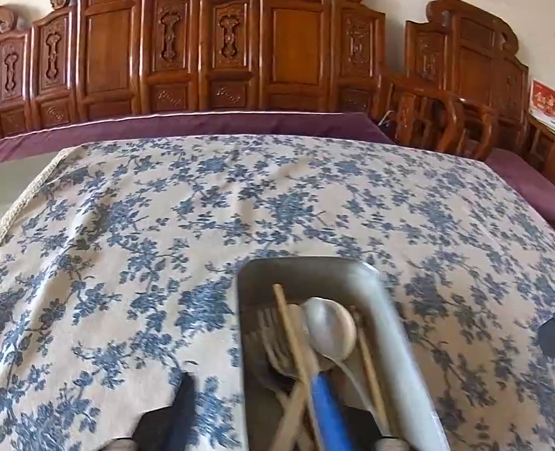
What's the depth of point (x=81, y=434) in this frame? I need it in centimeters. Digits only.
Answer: 19.0
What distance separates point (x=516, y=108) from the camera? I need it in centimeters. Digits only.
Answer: 134.2
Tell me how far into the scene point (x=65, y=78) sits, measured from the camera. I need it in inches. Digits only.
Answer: 43.9
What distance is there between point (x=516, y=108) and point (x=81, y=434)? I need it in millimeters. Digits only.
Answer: 1908
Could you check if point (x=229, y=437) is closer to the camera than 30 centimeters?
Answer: Yep
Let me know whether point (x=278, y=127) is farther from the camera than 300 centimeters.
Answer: Nope
